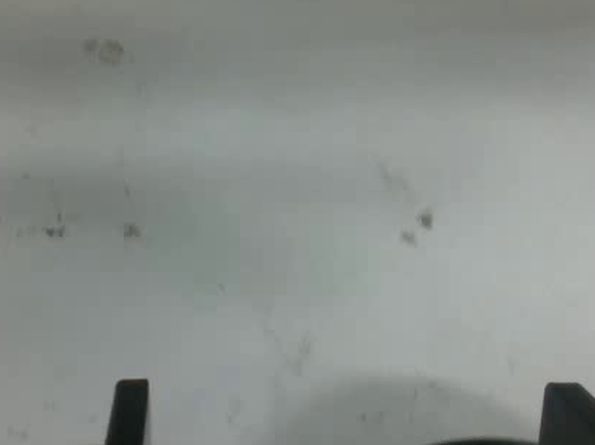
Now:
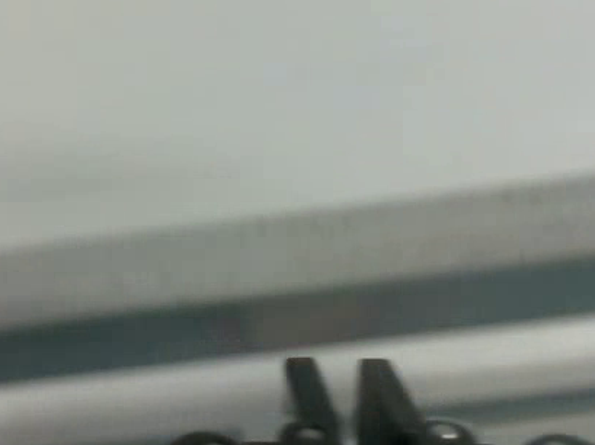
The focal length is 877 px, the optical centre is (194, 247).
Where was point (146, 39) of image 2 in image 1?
out of view
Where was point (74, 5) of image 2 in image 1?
out of view
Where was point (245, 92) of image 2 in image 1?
out of view
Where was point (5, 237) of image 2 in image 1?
out of view
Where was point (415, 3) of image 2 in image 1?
out of view
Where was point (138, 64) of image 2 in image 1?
out of view
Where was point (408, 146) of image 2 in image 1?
out of view
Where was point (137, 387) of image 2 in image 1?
out of view
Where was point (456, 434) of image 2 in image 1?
on the gripper
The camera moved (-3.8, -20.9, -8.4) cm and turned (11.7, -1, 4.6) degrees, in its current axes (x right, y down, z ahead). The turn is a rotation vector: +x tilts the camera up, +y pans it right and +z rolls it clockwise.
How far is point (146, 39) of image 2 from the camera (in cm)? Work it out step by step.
Same point in image 1: out of view, so can't triangulate
Depth ≈ 32.1 cm
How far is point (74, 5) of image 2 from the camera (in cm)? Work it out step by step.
Same point in image 1: out of view, so can't triangulate
Depth ≈ 33.2 cm
